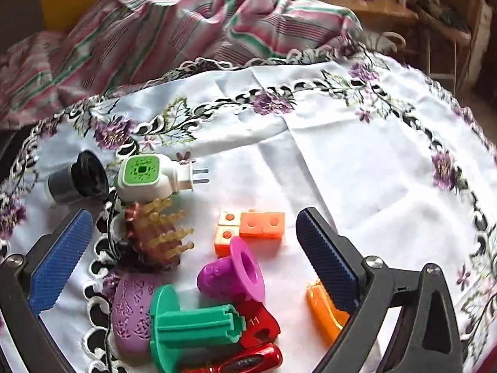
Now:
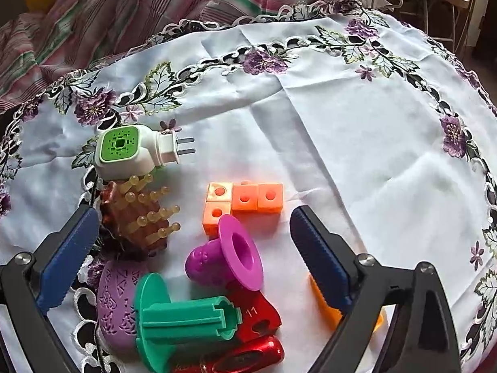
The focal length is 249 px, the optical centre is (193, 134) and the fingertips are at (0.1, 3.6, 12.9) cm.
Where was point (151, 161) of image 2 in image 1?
[170, 187]
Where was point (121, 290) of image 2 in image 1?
[137, 299]
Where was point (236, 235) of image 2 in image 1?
[244, 254]
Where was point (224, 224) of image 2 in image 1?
[234, 243]
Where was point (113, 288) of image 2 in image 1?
[130, 297]
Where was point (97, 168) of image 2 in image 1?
[118, 190]
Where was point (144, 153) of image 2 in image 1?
[164, 179]
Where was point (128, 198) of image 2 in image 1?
[152, 217]
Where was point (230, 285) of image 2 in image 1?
[235, 297]
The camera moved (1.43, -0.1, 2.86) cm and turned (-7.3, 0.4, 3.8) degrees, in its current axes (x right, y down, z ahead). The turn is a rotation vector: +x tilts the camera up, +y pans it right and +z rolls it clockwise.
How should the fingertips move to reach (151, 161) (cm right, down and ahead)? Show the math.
Match in image 1: (170, 187)
Lens distortion: small
With the camera's turn undone = (170, 187) rotated by (7.3, -0.4, -3.8) degrees = (171, 156)
Parallax in x = 171 − 151 = 20 px
Pixels from centre = 171 − 193 = -22 px
Depth = (focal length × move right − pixels from centre × move ahead) ÷ parallax = (249 × 1.43 − (-22) × 2.86) ÷ 20 = (356.07 − (-62.92)) ÷ 20 = 418.99 ÷ 20 = 20.9 cm
Right of the camera = (x − centre x) × depth ÷ focal length = (151 − 193) × 20.9 ÷ 249 = -3.5 cm
Down from the camera = (y − centre y) × depth ÷ focal length = (161 − 134) × 20.9 ÷ 249 = 2.3 cm
From the fingertips = (right, down, depth) − fingertips = (-3.5, 2.3, 20.9) − (0.1, 3.6, 12.9) = (-3.6, -1.3, 8.0) cm
Would closing now pinch that exact spot? no
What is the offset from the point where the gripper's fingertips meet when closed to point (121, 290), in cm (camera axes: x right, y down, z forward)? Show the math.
Match in image 1: (137, 299)
Lens distortion: too large to triangulate
Depth by eye ≈ 14.4 cm
Right of the camera ≈ -5.1 cm
Down from the camera ≈ 10.9 cm
From the fingertips = (right, down, depth) − fingertips = (-5.1, 10.9, 14.4) − (0.1, 3.6, 12.9) = (-5.2, 7.3, 1.5) cm
Would closing now pinch that exact spot? no
